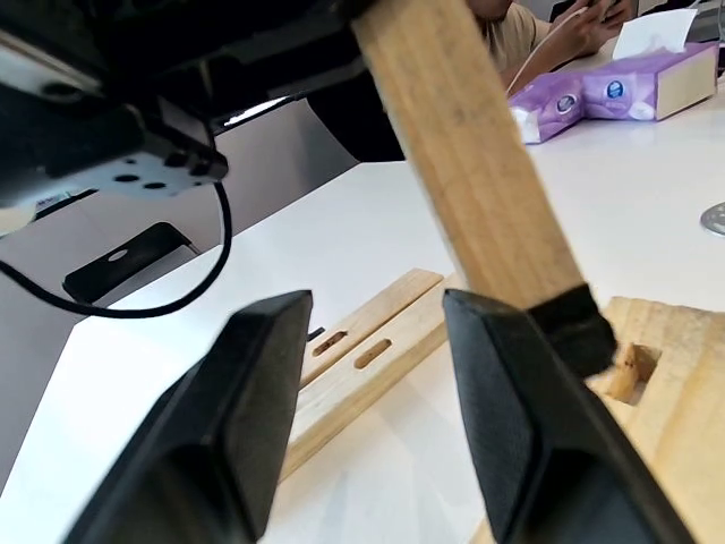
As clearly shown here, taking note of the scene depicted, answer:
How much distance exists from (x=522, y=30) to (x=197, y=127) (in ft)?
4.06

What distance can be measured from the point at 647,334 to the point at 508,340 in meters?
0.15

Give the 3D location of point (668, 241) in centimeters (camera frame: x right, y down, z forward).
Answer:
(21.7, -3.3, 24.8)

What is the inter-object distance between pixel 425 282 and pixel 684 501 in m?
0.20

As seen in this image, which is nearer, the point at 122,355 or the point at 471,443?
the point at 471,443

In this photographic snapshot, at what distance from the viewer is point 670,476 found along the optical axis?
0.12m

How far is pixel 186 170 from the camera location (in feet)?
0.36

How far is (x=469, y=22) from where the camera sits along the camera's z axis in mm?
91

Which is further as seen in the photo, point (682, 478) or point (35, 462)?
point (35, 462)

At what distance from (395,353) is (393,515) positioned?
0.09 meters

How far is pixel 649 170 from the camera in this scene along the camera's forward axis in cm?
33.9

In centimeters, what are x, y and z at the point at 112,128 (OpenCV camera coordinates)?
(-6.5, -4.1, 8.8)

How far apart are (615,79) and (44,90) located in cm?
59.3

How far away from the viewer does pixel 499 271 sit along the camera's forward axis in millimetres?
97

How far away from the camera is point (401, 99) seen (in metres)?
0.10

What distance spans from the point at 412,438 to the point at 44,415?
1.482ft

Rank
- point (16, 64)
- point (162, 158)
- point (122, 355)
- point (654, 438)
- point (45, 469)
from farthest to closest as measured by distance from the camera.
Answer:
point (122, 355), point (45, 469), point (654, 438), point (162, 158), point (16, 64)

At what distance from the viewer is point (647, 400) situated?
0.471 ft

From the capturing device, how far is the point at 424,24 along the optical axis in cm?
9.2

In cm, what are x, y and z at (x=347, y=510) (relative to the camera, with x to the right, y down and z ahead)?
(-1.1, 11.5, 17.8)

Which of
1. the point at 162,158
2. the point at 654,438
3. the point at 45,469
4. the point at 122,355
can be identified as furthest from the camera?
the point at 122,355

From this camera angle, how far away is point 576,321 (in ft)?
0.32

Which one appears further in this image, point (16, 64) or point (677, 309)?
point (677, 309)
